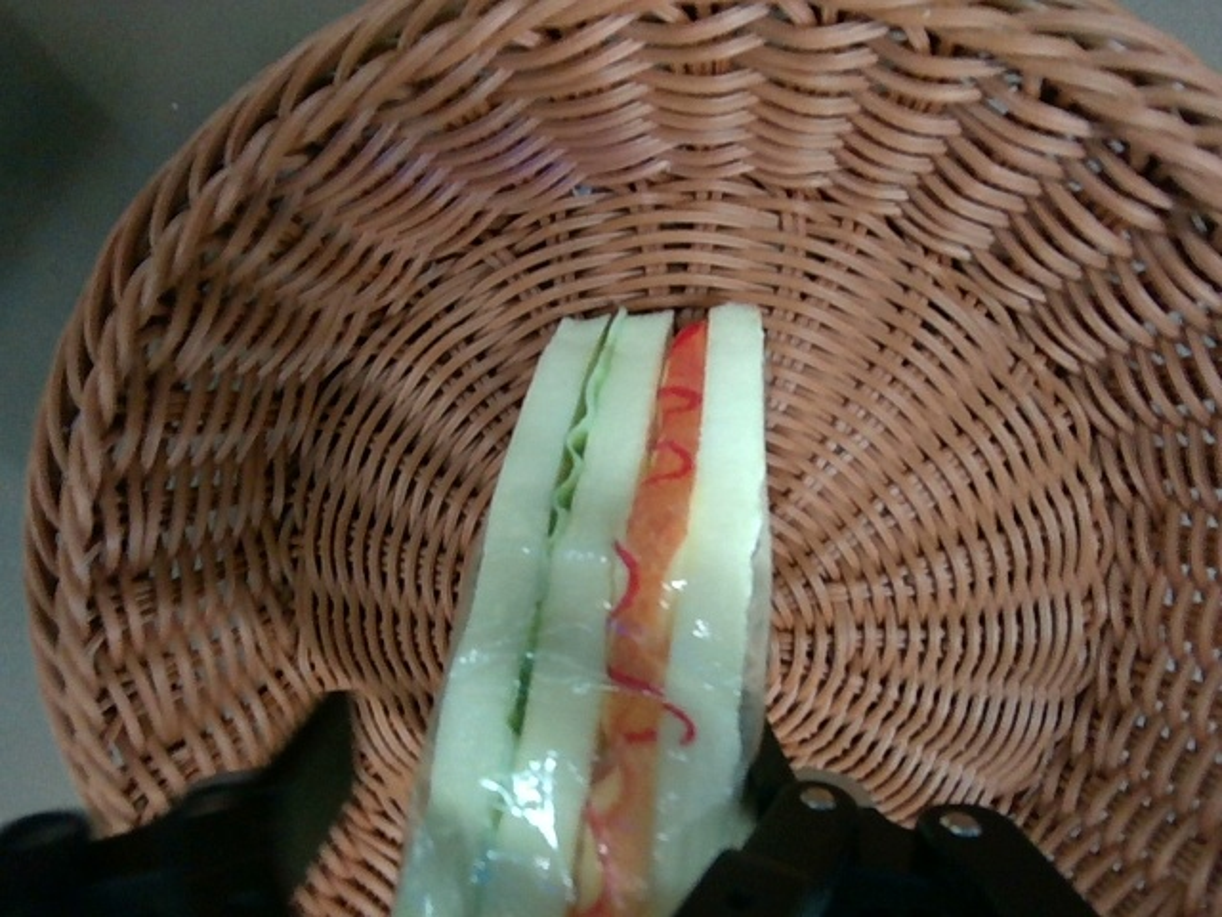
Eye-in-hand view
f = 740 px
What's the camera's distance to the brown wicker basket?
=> 16.0 cm.
